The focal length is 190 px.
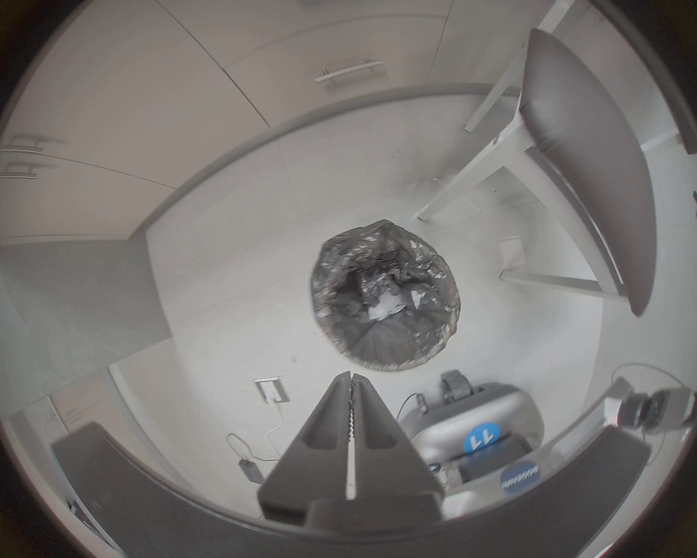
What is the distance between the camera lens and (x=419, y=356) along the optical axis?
0.310m

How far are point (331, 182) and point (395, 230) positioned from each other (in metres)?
0.356

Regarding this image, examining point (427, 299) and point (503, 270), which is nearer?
point (427, 299)

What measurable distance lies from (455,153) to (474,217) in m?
0.214

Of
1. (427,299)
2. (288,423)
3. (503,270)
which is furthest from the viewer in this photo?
(288,423)

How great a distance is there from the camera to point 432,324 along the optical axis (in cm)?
32.5

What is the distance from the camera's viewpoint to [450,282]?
0.282m

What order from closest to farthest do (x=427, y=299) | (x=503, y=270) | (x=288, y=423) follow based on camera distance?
1. (x=427, y=299)
2. (x=503, y=270)
3. (x=288, y=423)

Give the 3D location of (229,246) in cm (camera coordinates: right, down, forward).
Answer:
(-41.5, -11.5, 57.8)

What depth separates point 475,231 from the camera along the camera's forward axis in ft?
1.657

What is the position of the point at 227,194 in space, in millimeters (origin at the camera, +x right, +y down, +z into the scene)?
(-428, -299, 556)

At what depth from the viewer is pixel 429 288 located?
318mm

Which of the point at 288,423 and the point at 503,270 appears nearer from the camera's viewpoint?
the point at 503,270

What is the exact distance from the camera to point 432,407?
1.937ft

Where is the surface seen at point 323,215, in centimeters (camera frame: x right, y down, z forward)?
(-7.4, -19.2, 54.1)

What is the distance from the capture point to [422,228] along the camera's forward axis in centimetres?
52.2

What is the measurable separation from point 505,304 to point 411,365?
1.557 ft

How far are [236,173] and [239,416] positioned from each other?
1.029m

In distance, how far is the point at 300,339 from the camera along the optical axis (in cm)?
59.2

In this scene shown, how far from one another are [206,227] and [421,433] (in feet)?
3.042

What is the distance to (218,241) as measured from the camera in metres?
0.580

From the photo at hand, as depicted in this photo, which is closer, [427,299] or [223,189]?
[427,299]

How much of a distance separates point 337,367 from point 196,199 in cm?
82.1
